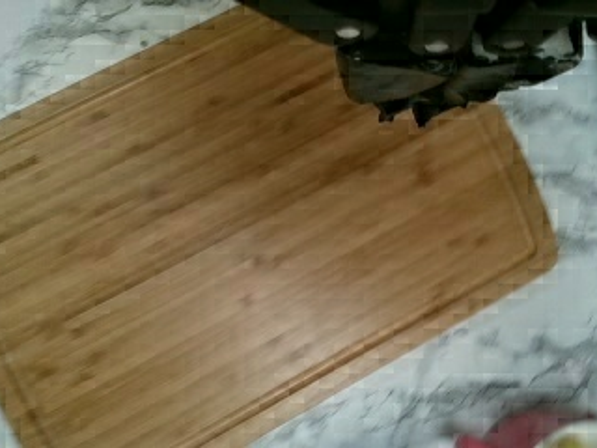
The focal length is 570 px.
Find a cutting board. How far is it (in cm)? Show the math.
Position in the image: (215, 239)
Opposite edges: (149, 50), (320, 401)
Apparent span = sqrt((320 - 149)**2 + (401 - 50)**2) = 390 px
Physical span ~ 29.8 cm
Depth = focal length * physical span / apparent span = 570 * 29.8 / 390 = 43.6 cm
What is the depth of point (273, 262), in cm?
42.7
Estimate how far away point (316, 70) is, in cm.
45.2
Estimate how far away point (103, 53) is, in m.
0.47
